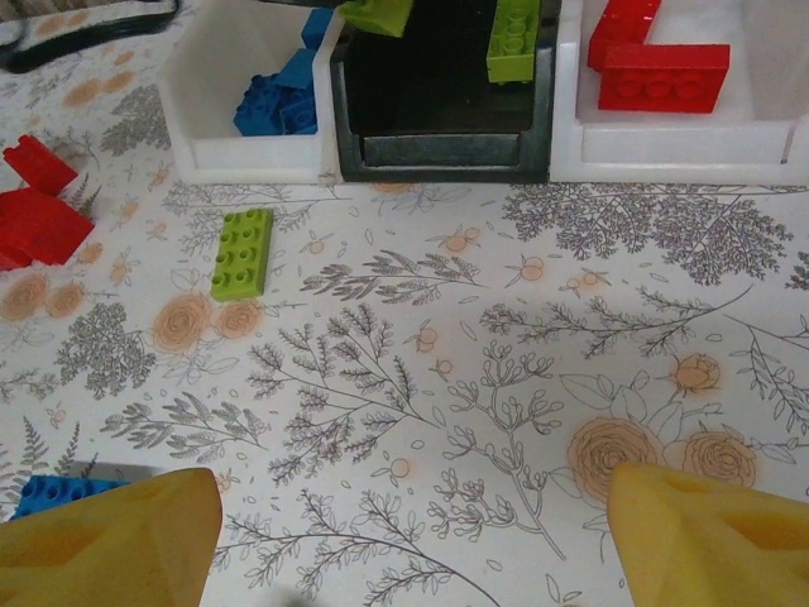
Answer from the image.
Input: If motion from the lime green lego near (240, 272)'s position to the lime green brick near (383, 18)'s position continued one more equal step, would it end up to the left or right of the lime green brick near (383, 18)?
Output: right
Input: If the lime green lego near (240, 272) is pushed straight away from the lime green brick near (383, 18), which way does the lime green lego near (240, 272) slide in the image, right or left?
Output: left
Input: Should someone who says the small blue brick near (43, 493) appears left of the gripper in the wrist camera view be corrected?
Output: no
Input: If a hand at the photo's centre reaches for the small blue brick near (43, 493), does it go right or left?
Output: left
